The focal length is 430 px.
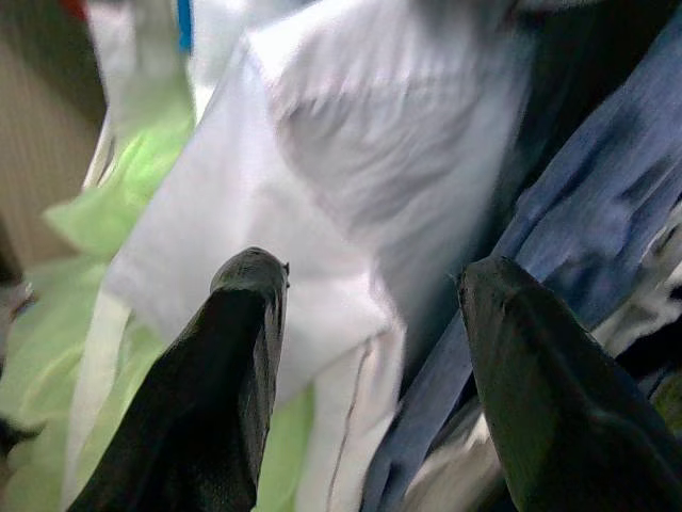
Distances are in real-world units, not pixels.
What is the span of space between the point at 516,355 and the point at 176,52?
228mm

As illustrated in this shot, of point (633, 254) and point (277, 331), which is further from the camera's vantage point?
point (633, 254)

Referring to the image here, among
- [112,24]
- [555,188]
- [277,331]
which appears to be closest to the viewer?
[277,331]

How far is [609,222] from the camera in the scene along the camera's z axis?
14.3 cm

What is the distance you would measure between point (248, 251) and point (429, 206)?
0.20 metres

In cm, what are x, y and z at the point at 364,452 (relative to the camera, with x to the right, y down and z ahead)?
(1.5, 13.0, 27.7)

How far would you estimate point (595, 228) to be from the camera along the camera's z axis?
0.15 metres

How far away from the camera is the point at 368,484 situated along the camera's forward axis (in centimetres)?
30.8

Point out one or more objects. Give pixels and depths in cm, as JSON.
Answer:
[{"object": "white garment", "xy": [308, 202], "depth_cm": 18.3}]

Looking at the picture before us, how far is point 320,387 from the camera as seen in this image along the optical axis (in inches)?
9.59

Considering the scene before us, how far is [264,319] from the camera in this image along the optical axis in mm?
74

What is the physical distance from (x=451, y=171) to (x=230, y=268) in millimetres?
218

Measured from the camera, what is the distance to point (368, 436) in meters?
0.27

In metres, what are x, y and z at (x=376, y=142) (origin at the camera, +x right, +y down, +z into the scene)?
(0.019, -0.057, 0.227)

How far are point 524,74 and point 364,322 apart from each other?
16.5 cm

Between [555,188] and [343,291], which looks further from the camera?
[343,291]

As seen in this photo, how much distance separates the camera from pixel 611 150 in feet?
0.43

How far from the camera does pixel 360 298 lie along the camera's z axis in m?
0.21
